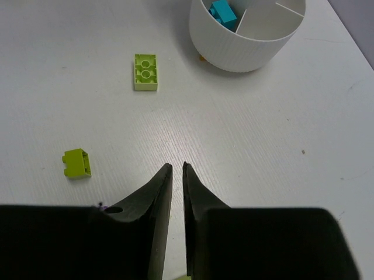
Is the dish seen at (239, 49) right of the gripper or left of it? -> right
What lateral correction lines the TCP up with the cyan lego seen at (223, 12), in millimeters? Count right as positive. -> +49
Along the direction of approach, how far does the dish seen at (239, 49) lie ahead of the tips, in millimeters? -> 194
